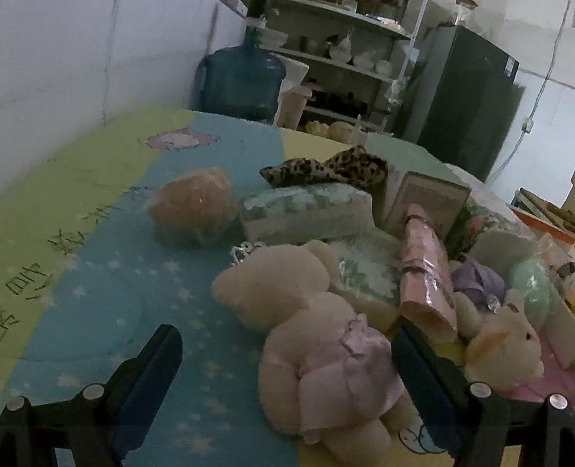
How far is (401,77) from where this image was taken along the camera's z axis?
5.522 ft

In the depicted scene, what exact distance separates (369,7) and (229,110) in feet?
5.400

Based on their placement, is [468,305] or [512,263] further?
[512,263]

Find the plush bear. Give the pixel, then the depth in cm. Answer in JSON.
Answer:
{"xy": [321, 345], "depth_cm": 10.7}

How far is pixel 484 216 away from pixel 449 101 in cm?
186.1

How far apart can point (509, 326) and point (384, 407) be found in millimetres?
98

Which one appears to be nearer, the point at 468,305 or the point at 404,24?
the point at 468,305

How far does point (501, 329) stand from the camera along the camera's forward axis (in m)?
0.134

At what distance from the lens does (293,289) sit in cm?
12.2

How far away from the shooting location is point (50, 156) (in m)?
0.241

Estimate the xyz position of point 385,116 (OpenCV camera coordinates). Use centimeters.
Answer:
(65.4, -79.3, 187.1)

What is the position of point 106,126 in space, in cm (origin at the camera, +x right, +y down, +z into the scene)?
(-23.4, -14.0, 32.7)

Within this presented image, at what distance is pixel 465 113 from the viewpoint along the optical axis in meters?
1.648

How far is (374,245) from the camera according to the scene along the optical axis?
0.183 meters

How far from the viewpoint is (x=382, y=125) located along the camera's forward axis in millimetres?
1896

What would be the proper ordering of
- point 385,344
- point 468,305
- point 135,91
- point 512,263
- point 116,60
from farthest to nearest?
point 135,91 > point 116,60 > point 512,263 > point 468,305 > point 385,344

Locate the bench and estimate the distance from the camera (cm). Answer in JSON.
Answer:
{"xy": [93, 295], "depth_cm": 13.1}

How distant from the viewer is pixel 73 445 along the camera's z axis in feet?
0.142

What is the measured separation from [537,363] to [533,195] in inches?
54.18
